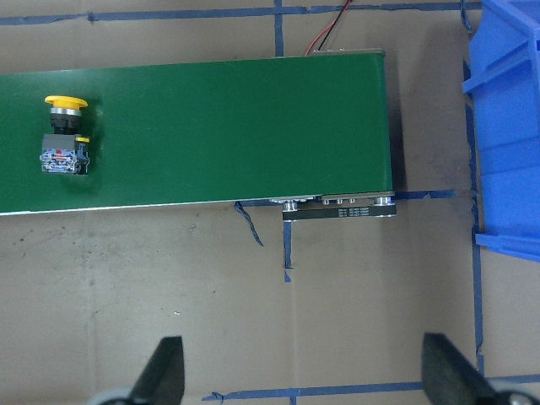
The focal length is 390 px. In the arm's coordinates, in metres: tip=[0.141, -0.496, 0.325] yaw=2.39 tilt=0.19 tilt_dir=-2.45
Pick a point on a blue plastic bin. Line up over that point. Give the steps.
Blue plastic bin: pixel (503, 86)
Going straight down, the gripper lands at: (276, 268)
Error right in the image ≈ 0.247 m
Error up in the image ≈ 0.198 m
Image right, in the arm's axes = (cos(yaw), sin(yaw)) = (cos(2.39), sin(2.39)) = (-0.731, 0.683)
Image up, in the arm's axes = (-sin(yaw), cos(yaw)) = (-0.683, -0.731)
Move = error right · image right + error up · image up = 0.247 · (-0.731, 0.683) + 0.198 · (-0.683, -0.731) = (-0.316, 0.024) m
Goal = tip + move = (0.141, -0.496) + (-0.316, 0.024) = (-0.175, -0.472) m
Distance to move = √((-0.316)² + 0.024²) = 0.317 m
Lined up already (within 0.02 m)? 0.317 ≥ 0.02, so no
